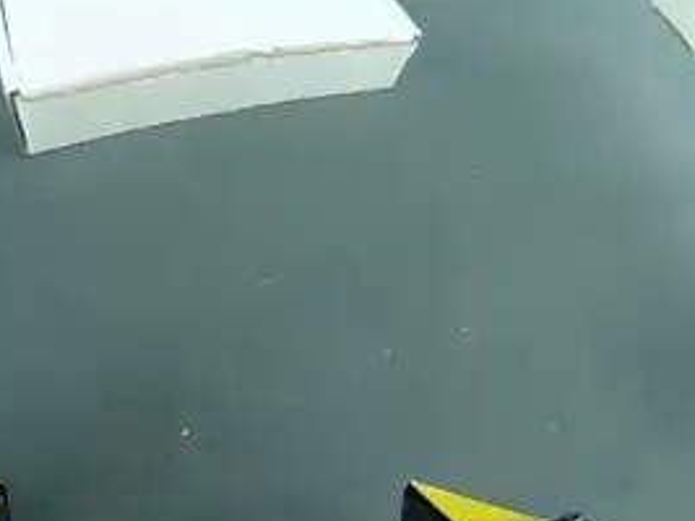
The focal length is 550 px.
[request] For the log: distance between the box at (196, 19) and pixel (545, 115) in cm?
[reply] About 23.8 centimetres
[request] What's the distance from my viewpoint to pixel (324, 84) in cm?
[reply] About 27.7 centimetres
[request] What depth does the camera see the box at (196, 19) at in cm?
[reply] About 23.2 centimetres
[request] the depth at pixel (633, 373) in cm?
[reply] About 28.4 centimetres
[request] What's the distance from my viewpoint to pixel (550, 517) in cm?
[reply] About 22.7 centimetres
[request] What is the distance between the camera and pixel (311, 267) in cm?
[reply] About 23.6 centimetres
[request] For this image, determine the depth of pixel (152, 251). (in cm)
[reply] About 21.4 centimetres
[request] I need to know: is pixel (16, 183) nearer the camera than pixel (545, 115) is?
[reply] Yes
